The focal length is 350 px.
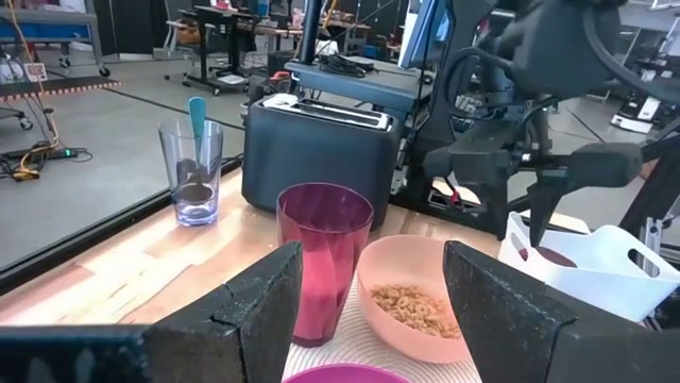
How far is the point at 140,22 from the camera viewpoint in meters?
4.59

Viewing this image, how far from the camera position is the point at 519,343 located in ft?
0.22

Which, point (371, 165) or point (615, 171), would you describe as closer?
point (615, 171)

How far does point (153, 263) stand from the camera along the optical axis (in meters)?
0.44

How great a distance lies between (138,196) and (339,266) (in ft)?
6.95

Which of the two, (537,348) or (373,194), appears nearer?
(537,348)

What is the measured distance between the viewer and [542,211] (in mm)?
330

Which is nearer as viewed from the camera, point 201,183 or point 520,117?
point 520,117

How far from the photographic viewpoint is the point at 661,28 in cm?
394.6

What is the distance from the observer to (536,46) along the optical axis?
239 mm

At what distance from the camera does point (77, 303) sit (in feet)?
1.21

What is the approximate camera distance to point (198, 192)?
507 mm

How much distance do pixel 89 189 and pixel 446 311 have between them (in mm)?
2289

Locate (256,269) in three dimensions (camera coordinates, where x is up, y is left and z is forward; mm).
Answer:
(-18, 21, 83)

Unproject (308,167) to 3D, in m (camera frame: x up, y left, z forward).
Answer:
(0.041, 0.052, 0.523)

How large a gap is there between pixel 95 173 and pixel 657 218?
8.758 feet

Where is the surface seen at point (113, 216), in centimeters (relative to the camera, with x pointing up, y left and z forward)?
(-3.1, 32.6, 48.3)

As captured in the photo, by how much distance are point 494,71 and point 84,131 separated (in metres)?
3.29

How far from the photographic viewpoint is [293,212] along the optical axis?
0.35m

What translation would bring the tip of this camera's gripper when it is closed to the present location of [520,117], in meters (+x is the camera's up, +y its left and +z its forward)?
(0.089, -0.150, 0.199)

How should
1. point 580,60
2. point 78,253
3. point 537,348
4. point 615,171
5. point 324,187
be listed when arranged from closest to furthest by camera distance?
point 537,348, point 580,60, point 615,171, point 324,187, point 78,253

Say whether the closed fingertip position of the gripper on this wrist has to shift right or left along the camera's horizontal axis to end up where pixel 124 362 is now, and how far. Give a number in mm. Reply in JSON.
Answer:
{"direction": "left", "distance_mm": 33}

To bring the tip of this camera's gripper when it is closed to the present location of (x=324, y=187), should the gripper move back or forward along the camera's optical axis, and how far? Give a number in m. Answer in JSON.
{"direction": "forward", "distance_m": 0.246}

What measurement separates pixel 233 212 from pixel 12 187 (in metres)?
2.17

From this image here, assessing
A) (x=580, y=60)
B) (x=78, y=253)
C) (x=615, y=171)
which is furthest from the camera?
(x=78, y=253)

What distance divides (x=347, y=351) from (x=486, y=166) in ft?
0.77

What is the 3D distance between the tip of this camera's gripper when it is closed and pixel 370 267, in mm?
332
